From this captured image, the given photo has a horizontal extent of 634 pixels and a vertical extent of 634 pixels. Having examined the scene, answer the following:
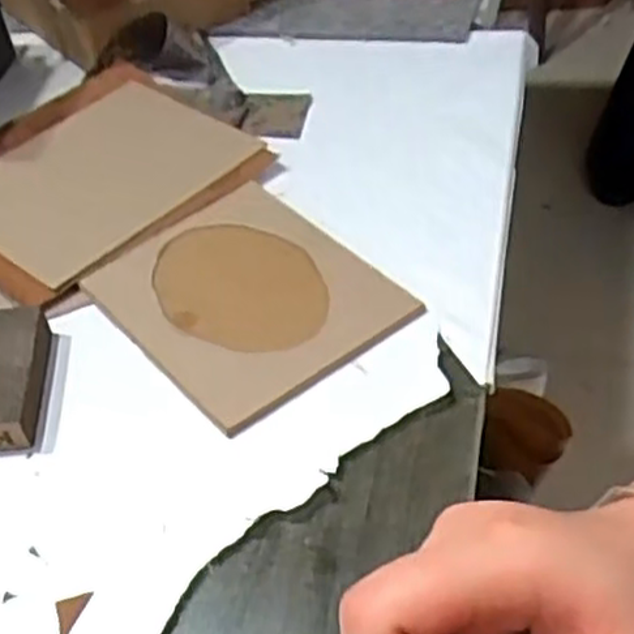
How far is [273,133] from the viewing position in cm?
73.9

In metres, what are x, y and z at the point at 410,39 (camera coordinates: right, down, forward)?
(0.081, -0.240, 0.834)

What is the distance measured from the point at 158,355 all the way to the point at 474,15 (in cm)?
46.0

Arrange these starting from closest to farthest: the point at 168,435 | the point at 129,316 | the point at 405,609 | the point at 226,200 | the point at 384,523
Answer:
the point at 405,609
the point at 384,523
the point at 168,435
the point at 129,316
the point at 226,200

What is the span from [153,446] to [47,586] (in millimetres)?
99

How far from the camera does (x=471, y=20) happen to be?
83.2 cm

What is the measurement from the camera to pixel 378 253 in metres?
0.623

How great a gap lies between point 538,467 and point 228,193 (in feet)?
1.293

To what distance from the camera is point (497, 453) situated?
2.766 ft

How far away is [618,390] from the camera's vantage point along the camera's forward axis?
4.927 feet

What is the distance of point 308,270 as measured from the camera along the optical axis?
2.000ft

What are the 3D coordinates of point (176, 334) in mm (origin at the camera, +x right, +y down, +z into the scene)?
(-87, 12, 571)

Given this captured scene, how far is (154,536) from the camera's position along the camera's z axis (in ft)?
1.550

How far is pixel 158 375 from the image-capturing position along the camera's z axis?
0.553m

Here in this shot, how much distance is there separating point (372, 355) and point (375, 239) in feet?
0.372

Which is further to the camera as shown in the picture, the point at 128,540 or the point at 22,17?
the point at 22,17

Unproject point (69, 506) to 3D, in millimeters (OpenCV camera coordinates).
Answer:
(-135, 103, 488)

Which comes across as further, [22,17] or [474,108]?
[22,17]

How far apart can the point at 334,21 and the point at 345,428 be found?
1.581ft

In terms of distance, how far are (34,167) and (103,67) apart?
0.439 ft

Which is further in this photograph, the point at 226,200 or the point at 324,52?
the point at 324,52

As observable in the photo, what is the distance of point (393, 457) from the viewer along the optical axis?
0.495 meters

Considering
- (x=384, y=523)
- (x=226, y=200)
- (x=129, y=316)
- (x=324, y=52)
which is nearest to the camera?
(x=384, y=523)
